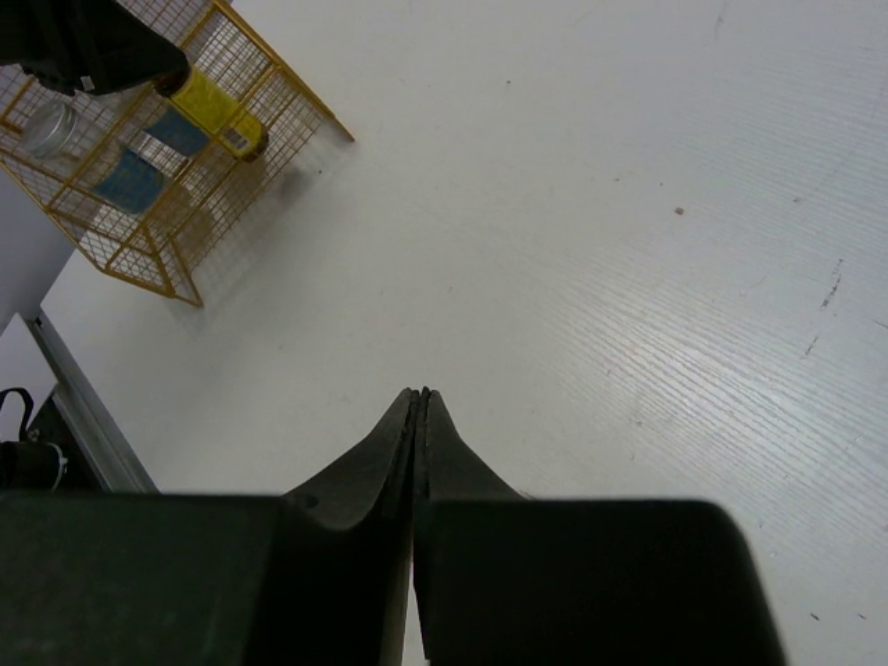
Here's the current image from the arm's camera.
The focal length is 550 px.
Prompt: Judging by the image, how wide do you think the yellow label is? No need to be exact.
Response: 40 mm

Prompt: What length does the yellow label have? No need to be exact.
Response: 86 mm

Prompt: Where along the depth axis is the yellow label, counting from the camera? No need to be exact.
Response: 471 mm

